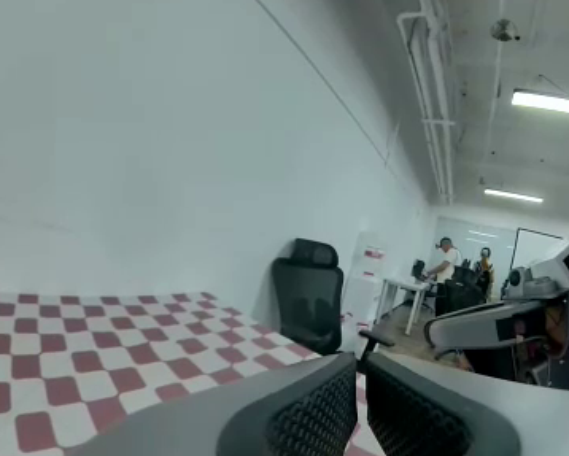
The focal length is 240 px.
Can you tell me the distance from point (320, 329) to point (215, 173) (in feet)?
3.395

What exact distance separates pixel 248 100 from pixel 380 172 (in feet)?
5.662

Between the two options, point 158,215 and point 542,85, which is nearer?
point 158,215

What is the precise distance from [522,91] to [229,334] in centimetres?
274.1

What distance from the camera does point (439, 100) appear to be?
1.860 metres

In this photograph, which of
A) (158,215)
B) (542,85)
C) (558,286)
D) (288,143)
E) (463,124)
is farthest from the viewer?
(463,124)

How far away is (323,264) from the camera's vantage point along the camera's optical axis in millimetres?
1538

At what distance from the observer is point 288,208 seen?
1.457 m

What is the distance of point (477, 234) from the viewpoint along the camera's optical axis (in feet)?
12.047

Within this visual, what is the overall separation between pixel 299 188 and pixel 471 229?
4.210 meters

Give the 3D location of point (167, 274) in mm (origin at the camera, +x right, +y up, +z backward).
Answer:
(-481, -182, -985)

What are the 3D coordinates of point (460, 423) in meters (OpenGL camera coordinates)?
(0.048, -0.061, -0.047)

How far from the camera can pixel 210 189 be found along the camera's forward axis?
3.512 feet

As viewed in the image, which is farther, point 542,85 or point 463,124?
point 463,124

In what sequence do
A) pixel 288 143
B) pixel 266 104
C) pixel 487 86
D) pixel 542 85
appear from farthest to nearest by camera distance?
pixel 487 86
pixel 542 85
pixel 288 143
pixel 266 104

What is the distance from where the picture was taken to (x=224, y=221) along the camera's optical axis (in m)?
1.154

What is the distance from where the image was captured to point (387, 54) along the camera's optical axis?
1972 mm

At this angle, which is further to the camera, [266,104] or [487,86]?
[487,86]

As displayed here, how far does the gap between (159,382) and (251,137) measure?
1.037 metres

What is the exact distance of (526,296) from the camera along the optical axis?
14.4cm

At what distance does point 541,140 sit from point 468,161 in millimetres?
1647

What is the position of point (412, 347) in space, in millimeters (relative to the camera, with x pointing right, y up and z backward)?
(1520, -1530, -2502)

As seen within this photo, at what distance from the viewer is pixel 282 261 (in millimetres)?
1418
